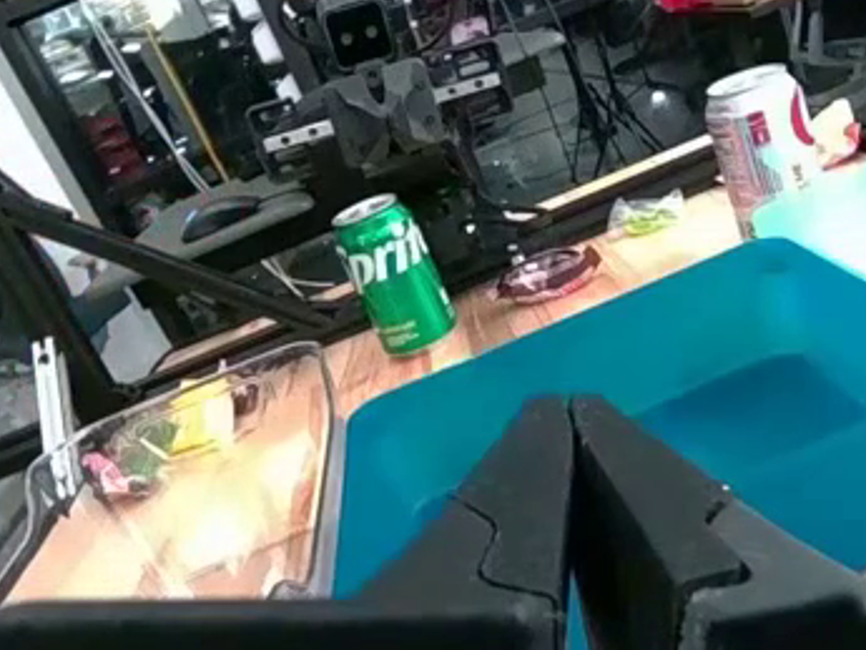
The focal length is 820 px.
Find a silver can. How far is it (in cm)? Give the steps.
Position in the image: (759, 116)
Opposite edges: (718, 163), (812, 136)
Size in the image = sqrt((812 - 718)^2 + (163 - 136)^2) = 98 px
Real size: about 6.5 cm
Depth = focal length * real size / size in the image = 820 * 6.5 / 98 = 54.4 cm
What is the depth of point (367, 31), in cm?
58.5
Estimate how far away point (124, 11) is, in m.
3.534
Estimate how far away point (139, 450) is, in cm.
64.8
